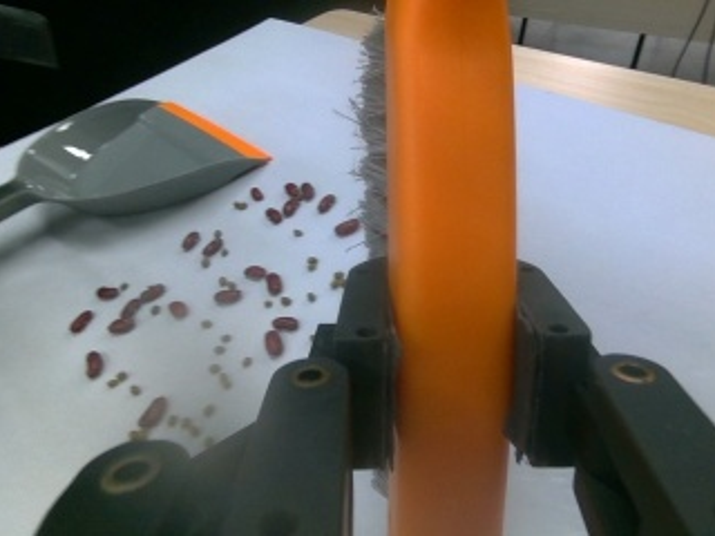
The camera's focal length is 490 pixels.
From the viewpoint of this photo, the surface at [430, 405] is 0.08 metres away.
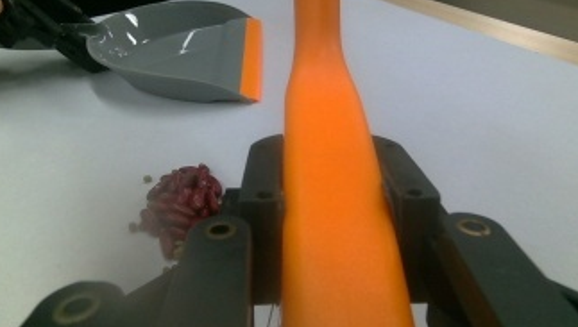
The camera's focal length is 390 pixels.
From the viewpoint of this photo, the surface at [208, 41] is 0.39 metres away.
